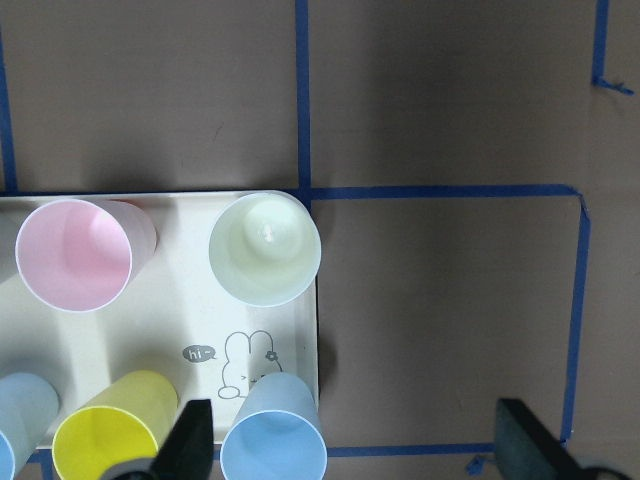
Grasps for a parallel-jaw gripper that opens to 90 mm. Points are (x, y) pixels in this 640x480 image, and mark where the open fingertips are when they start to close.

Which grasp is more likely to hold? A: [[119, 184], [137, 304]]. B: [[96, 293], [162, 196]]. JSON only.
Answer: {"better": "A", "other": "finger_hits_object"}

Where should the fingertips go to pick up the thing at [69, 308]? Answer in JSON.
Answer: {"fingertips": [[93, 185], [145, 286]]}

